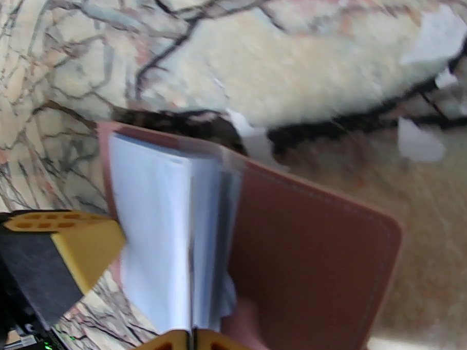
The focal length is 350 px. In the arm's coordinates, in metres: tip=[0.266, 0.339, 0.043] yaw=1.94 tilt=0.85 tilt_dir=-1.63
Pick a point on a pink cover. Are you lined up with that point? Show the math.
Pink cover: at (308, 265)
Going straight down, the gripper lands at: (270, 275)
Gap right in the picture ≈ 0.014 m
Gap up in the picture ≈ 0.009 m
Picture right, in the arm's axes = (cos(yaw), sin(yaw)) = (cos(1.94), sin(1.94)) = (-0.361, 0.933)
Picture up, in the arm's axes = (-sin(yaw), cos(yaw)) = (-0.933, -0.361)
Move = gap right × picture right + gap up × picture up = 0.014 × (-0.361, 0.933) + 0.009 × (-0.933, -0.361) = (-0.013, 0.010) m
Target = tip + move = (0.266, 0.339) + (-0.013, 0.010) = (0.253, 0.349) m
Length of the move = √((-0.013)² + 0.010²) = 0.016 m
Lined up (within 0.02 m)? 0.016 < 0.02, so yes
